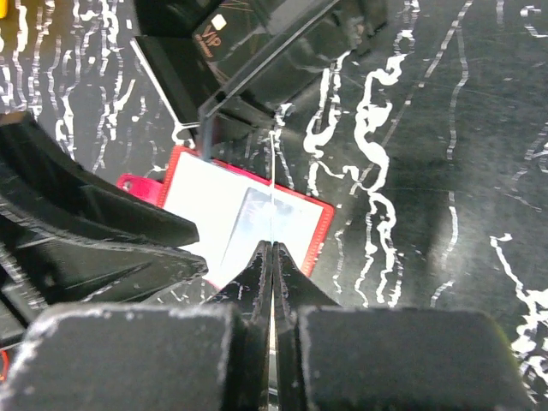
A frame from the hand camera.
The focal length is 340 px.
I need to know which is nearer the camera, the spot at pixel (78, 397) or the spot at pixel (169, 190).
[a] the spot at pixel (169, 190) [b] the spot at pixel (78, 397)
b
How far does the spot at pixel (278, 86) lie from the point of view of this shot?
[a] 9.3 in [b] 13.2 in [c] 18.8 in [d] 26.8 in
a
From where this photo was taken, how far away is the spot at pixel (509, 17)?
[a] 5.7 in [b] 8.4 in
b
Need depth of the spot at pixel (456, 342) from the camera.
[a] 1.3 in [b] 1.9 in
a
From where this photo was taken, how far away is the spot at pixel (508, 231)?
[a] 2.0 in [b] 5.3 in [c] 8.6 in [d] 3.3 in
c
